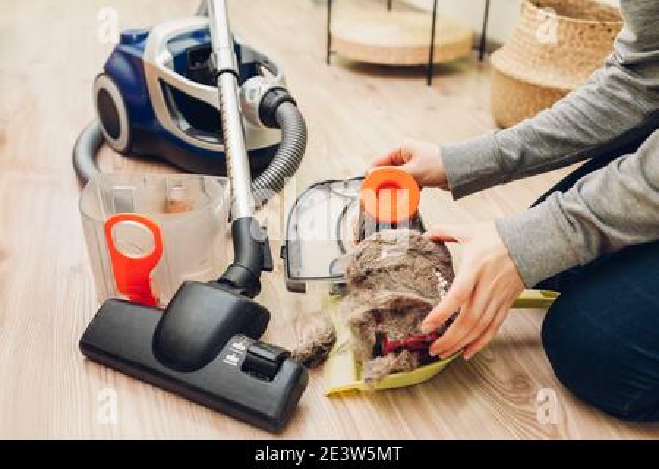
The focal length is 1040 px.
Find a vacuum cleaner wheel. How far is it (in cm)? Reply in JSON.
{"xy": [112, 113], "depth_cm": 175.3}
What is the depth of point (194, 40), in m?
1.69
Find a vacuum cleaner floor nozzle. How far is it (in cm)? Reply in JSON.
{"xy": [214, 383], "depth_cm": 121.0}
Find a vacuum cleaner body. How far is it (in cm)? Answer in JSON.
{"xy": [177, 97], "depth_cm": 167.5}
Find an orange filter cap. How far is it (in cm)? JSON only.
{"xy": [390, 195], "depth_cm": 129.2}
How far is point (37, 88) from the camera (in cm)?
210.6
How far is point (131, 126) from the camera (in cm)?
173.0
